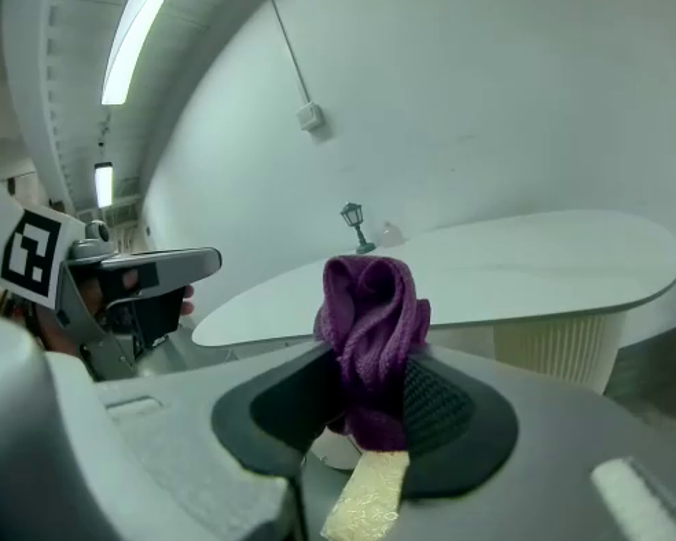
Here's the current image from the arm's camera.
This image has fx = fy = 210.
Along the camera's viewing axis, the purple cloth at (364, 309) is 0.10 m out.
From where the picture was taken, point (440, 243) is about 0.52 m away.
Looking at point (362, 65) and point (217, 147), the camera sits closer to point (362, 65).
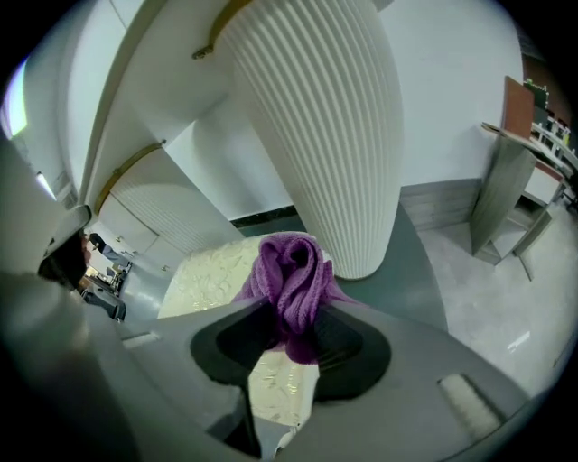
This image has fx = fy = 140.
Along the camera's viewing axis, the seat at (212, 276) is 0.21 m out.
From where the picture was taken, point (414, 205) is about 0.60 m away.
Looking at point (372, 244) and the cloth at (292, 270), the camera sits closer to the cloth at (292, 270).
